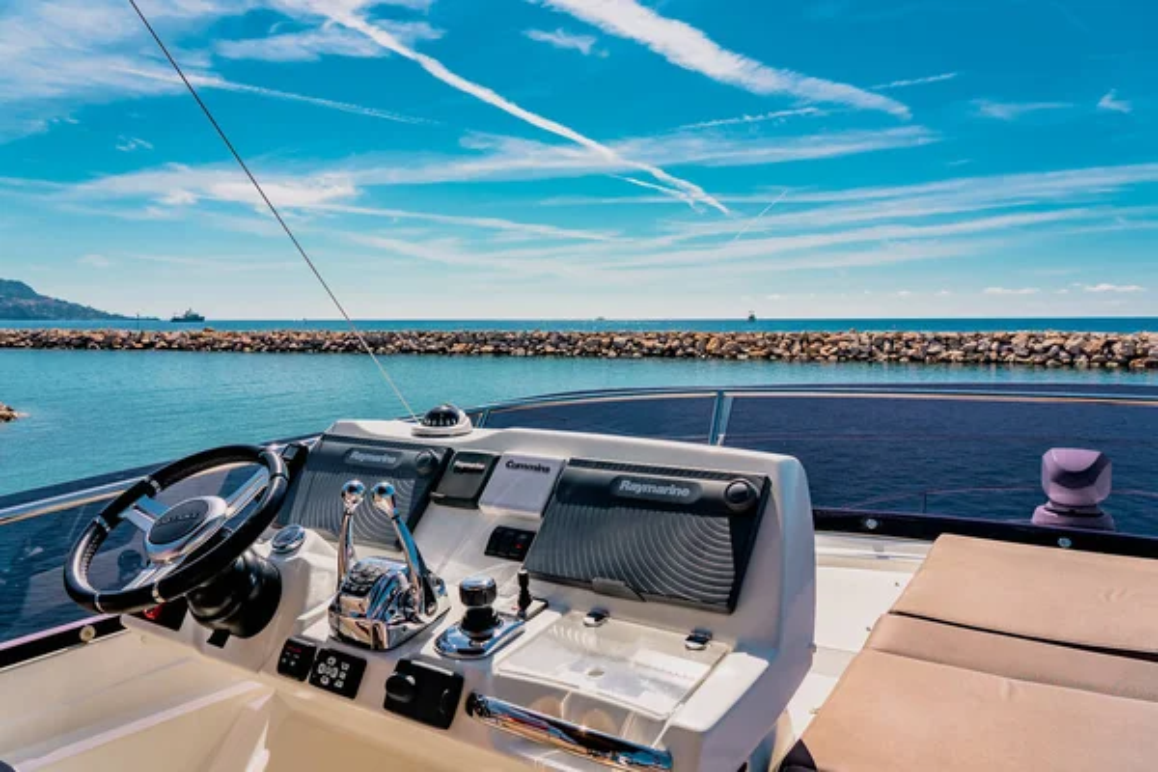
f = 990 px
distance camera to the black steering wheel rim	4.6 ft
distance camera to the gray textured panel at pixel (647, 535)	5.3 ft
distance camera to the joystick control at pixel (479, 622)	4.7 ft
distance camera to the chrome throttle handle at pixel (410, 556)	4.8 ft
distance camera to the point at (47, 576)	5.8 ft
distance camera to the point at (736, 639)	4.9 ft
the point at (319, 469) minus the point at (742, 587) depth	1.8 ft
